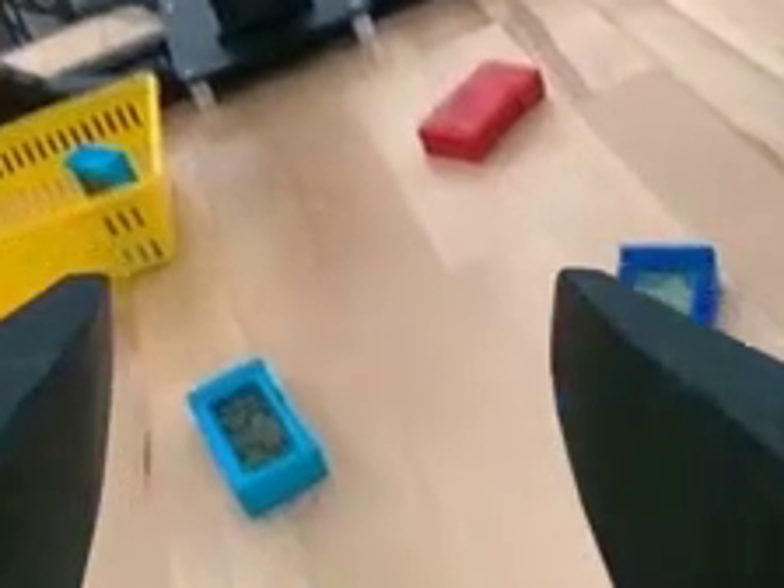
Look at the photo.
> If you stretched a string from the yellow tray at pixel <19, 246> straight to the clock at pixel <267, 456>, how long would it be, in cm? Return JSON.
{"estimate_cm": 18.4}
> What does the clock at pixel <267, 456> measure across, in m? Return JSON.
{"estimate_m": 0.036}
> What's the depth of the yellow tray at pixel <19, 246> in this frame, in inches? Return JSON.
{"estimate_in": 21.6}
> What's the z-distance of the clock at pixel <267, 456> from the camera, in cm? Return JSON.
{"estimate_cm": 42.2}
